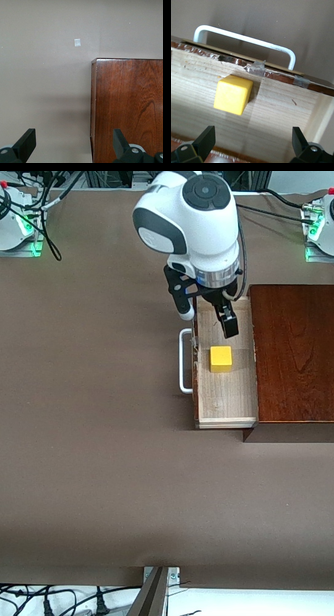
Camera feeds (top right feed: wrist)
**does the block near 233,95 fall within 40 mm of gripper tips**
no

